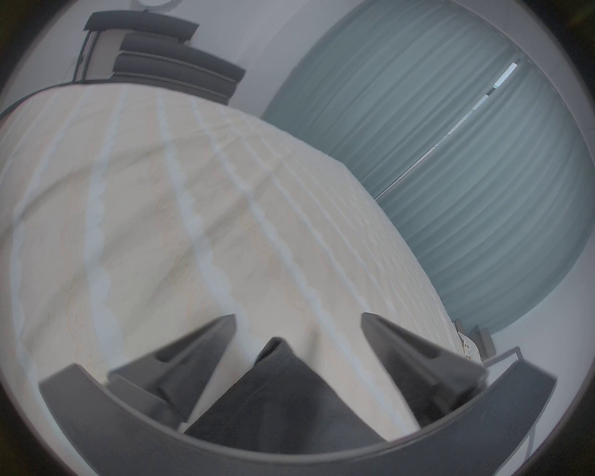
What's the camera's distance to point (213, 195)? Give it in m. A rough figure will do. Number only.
0.15

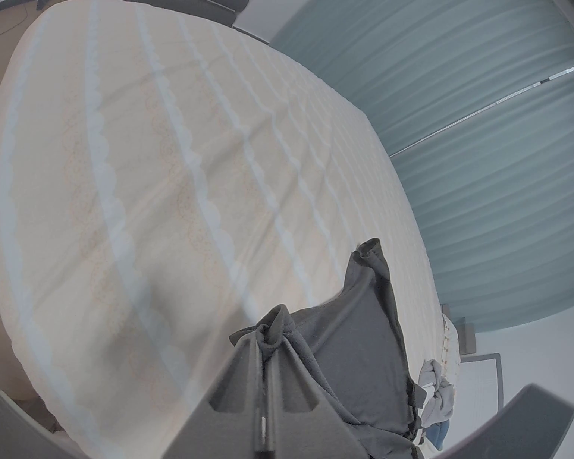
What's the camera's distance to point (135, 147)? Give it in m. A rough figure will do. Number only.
0.12

